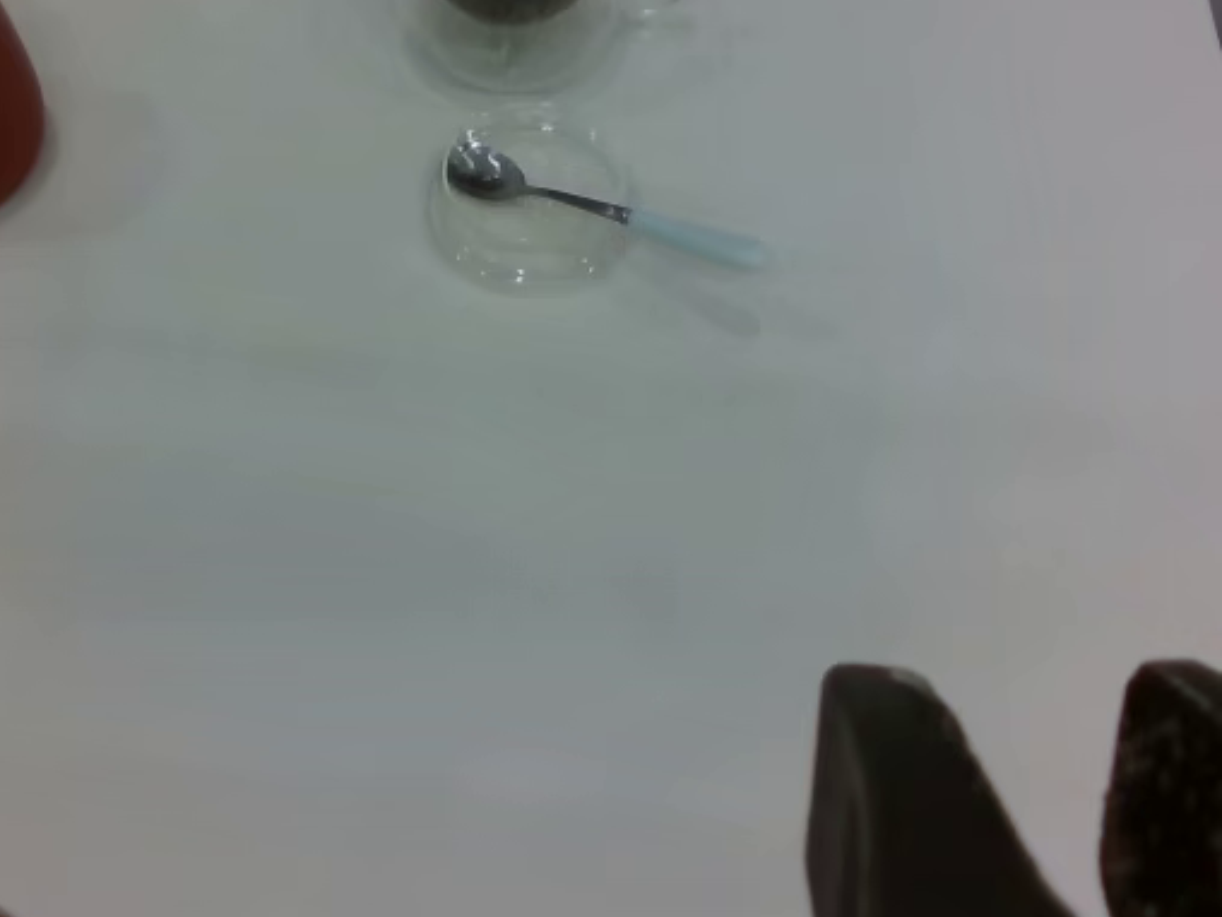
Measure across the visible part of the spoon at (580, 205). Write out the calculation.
Real size ≈ 13.1 cm
Endpoints: (449, 156), (751, 269)
Size in pixels = √((751 − 449)² + (269 − 156)²) = 322 px
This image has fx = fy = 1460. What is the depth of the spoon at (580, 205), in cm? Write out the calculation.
Distance = focal length × real size ÷ size in pixels = 1460 × 13.1 ÷ 322 = 59.4 cm
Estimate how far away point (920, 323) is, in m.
0.56
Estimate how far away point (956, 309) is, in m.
0.56
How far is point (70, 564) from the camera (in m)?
0.51
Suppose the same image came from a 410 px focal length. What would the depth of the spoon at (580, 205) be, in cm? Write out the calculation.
Distance = focal length × real size ÷ size in pixels = 410 × 13.1 ÷ 322 = 16.7 cm
